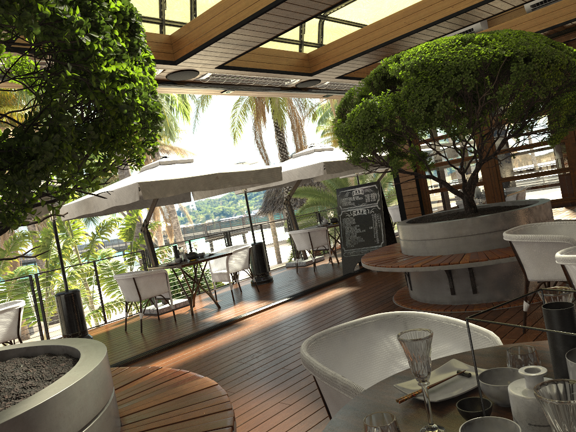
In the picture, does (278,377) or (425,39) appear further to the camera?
(425,39)

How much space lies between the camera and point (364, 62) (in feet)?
21.9

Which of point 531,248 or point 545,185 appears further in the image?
point 545,185

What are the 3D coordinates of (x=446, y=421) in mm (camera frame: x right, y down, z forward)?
(373, 506, 1176)

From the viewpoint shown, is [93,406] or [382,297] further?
[382,297]

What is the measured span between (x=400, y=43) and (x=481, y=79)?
118 centimetres

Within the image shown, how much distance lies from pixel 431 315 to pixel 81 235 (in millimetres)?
11180

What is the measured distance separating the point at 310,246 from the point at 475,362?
8006 millimetres

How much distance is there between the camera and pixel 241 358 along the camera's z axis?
455 centimetres

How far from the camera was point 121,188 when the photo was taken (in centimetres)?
603

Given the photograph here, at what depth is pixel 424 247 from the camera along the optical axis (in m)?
5.11

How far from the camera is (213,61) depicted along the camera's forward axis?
17.8 ft

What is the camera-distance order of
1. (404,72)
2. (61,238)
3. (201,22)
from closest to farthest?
(404,72) → (201,22) → (61,238)

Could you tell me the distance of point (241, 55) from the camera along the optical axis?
17.6 feet

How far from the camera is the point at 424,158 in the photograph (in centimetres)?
642

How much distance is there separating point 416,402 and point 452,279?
3.86 m

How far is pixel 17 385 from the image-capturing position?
193cm

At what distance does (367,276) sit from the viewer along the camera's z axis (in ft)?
24.8

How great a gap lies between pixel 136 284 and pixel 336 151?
16.0ft

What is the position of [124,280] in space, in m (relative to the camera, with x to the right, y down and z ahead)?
(-2.15, 0.97, 6.53)

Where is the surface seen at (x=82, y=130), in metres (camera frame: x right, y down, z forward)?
(-0.63, -0.23, 1.53)

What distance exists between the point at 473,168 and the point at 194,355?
18.6ft

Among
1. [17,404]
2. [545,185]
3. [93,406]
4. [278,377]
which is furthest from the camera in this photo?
[545,185]
